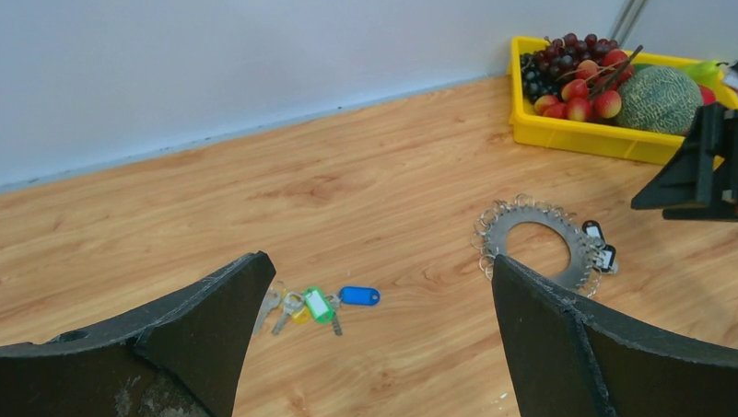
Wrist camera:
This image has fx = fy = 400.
Of the spot at (615, 202) and the spot at (27, 12), is the latter farther from the camera?
no

Does the camera see the spot at (118, 244) from a shorter distance than the spot at (622, 395)?
no

In this picture, how far from the camera is the spot at (159, 69)? No need to be exact.
0.55 metres

How far from the camera would you say the spot at (500, 77) is? No need to be exact.
0.76 metres

what is distance of the spot at (714, 308) to the camera
No need to be exact.
0.47 metres

